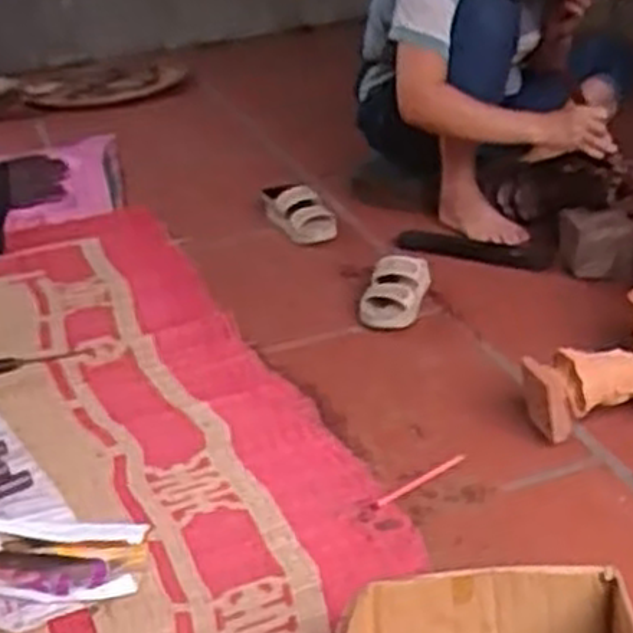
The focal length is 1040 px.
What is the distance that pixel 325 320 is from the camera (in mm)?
1641

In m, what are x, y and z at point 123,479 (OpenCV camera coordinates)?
(-0.242, 0.206, 1.327)

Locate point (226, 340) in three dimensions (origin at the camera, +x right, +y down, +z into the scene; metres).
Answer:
(-0.132, 0.037, 1.577)

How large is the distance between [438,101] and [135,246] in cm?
62.5

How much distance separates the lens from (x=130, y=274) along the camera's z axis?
1.905 meters

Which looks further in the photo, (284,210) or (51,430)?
(284,210)

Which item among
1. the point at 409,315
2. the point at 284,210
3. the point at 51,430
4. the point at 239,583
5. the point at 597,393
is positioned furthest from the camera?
the point at 284,210

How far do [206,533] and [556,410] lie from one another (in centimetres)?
43.6

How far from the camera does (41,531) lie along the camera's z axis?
48.19 inches

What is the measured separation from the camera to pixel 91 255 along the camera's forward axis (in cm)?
196.3

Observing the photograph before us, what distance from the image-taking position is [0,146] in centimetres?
270.9

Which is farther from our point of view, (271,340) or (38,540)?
(271,340)

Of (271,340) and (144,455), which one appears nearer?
(144,455)

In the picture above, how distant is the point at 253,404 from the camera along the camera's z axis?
1.445m

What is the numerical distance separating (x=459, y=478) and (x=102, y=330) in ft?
2.346

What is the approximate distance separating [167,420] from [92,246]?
65.5 centimetres

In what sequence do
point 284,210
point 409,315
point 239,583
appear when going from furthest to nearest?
point 284,210 > point 409,315 > point 239,583

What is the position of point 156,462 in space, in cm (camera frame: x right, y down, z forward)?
(-20.4, 18.8, 134.8)

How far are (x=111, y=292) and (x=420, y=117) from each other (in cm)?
59.5

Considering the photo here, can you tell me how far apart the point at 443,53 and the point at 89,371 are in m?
0.736

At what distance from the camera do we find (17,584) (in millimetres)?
1141

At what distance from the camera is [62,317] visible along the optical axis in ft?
5.763

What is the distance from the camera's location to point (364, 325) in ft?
5.340
